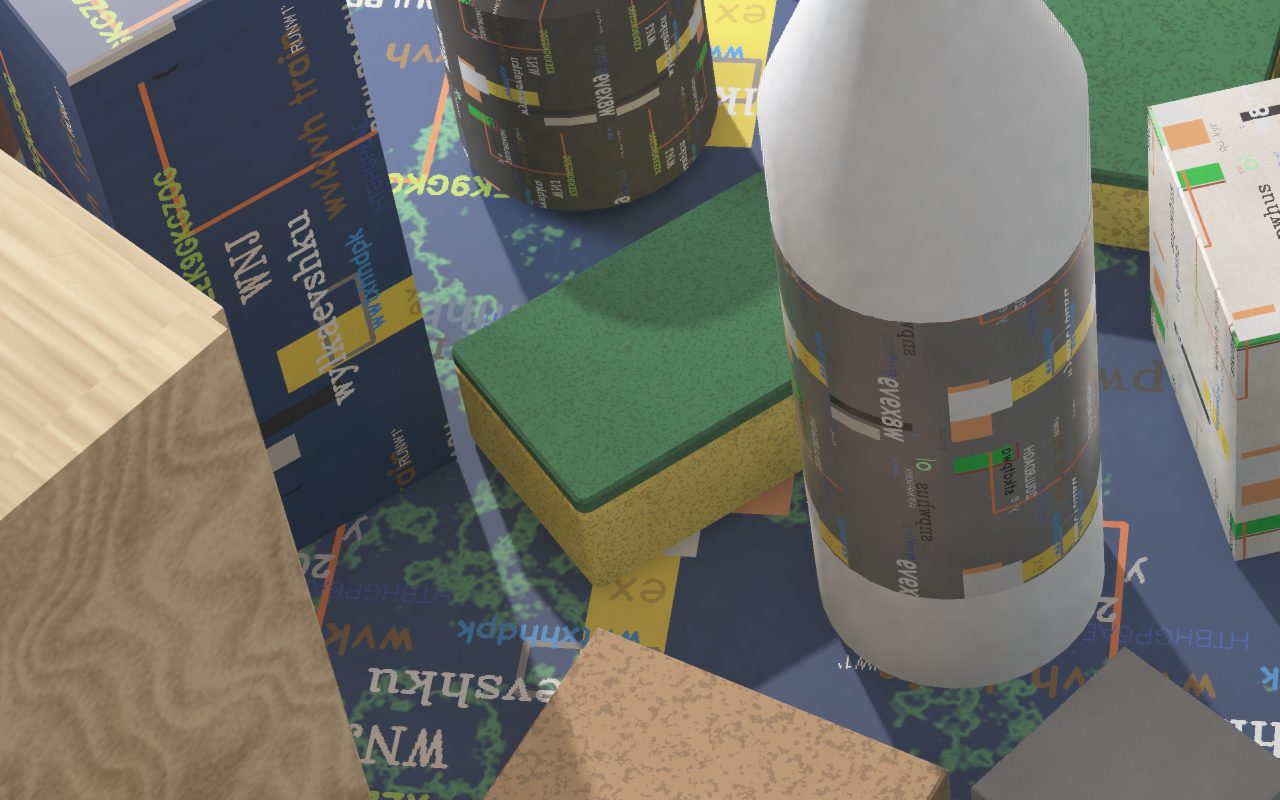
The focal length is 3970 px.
[INFO] the sponge at (643, 388) z-depth: 105.4 cm
[INFO] the spot at (1267, 149) depth: 101.3 cm
[INFO] range to the spot at (821, 533): 101.5 cm
